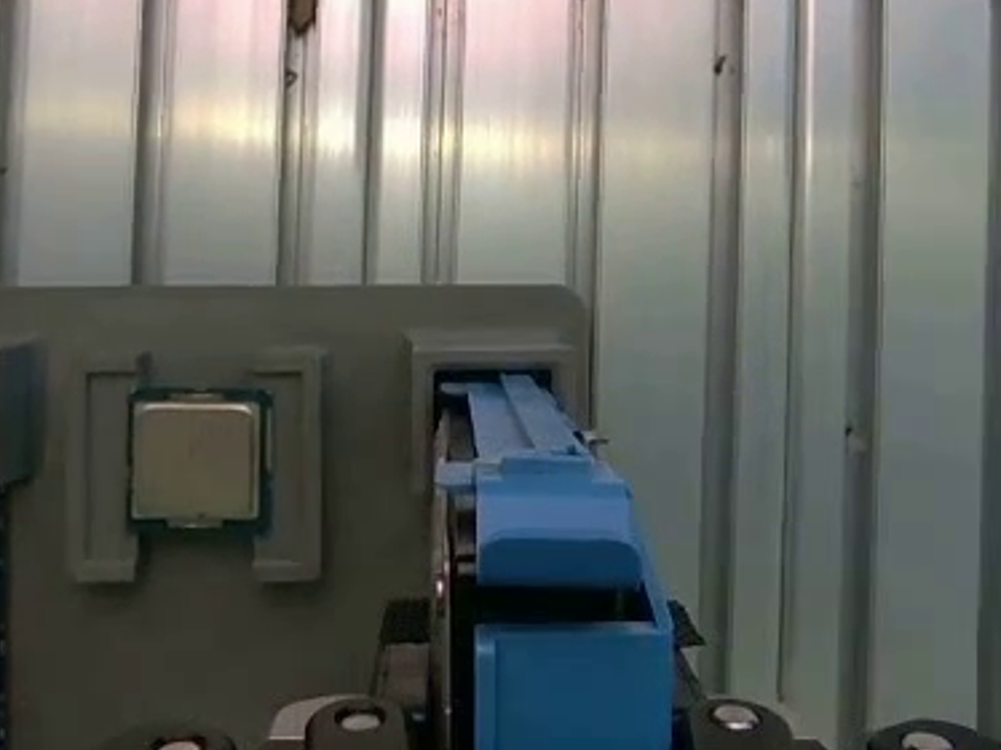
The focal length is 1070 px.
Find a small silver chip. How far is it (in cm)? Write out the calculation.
Location: (191, 443)
Opposite edges: (132, 459), (260, 459)
Apparent size = 260 − 132 = 128 px
Physical size ≈ 3.3 cm
Distance from the camera = focal length × physical size / apparent size = 1070 × 3.3 / 128 = 27.6 cm
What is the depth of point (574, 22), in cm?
29.9
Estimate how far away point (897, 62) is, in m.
0.301
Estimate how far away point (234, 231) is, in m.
0.292
